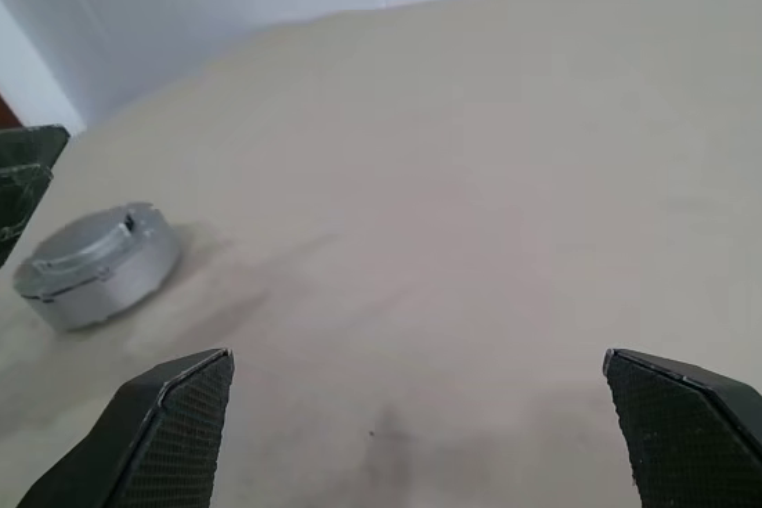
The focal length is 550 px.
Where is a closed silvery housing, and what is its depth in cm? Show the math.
Position in the image: (98, 265)
Endpoints: (33, 308), (167, 221)
Span in pixels = √((167 - 33)² + (308 - 221)²) = 160 px
Actual span ≈ 7.8 cm
Distance from the camera = focal length · actual span / span in pixels = 550 · 7.8 / 160 = 26.8 cm
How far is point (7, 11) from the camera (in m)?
0.903
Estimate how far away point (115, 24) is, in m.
0.886
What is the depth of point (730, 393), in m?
0.073
